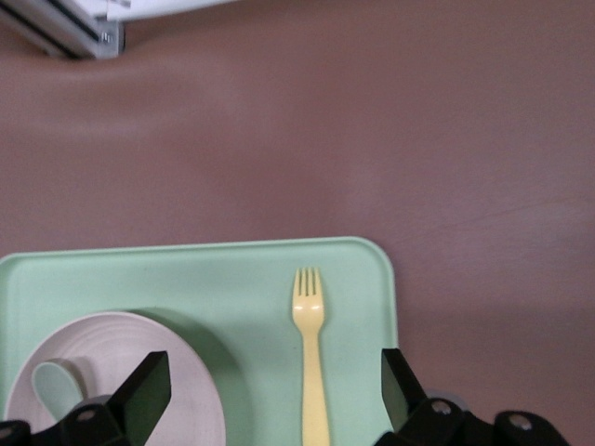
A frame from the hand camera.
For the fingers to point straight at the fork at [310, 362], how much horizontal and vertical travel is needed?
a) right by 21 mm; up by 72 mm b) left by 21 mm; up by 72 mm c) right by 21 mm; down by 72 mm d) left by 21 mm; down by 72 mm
c) right by 21 mm; down by 72 mm
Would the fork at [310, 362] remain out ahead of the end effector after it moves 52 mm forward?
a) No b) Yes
b) Yes
